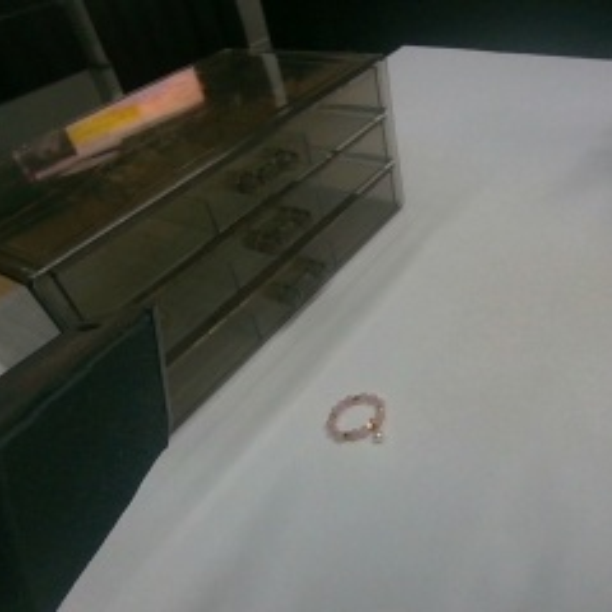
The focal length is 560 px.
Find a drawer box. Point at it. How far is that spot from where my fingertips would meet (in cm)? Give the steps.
Where the fingertips would meet: pixel (436, 316), depth ≈ 11.2 cm
Drawer box: pixel (195, 202), depth ≈ 24.5 cm
Forward = object depth - fingertip depth = 24.5 - 11.2 = 13.3 cm
Right of the fingertips ≈ -9.5 cm
Down from the fingertips ≈ -4.8 cm
Total distance = √(forward² + right² + down²) = √(13.3² + (-9.5)² + (-4.8)²) = 17.0 cm
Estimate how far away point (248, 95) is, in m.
0.309
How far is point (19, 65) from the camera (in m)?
1.539
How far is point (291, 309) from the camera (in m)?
0.317
